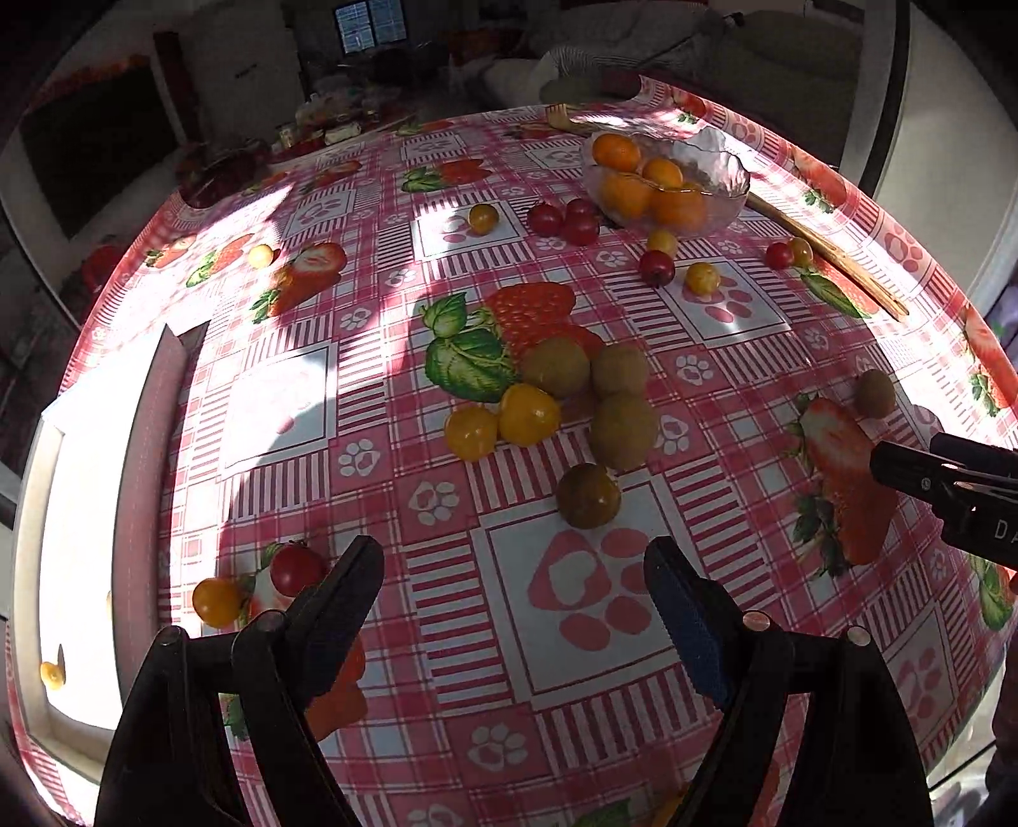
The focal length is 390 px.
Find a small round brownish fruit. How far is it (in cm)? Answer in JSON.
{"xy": [588, 498], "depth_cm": 12.3}
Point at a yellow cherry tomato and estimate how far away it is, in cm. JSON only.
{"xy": [528, 415], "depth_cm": 14.0}
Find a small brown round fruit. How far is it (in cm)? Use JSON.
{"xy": [620, 369], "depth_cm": 14.6}
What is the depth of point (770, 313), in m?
0.19
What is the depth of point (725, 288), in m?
0.20
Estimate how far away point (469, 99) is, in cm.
223.1
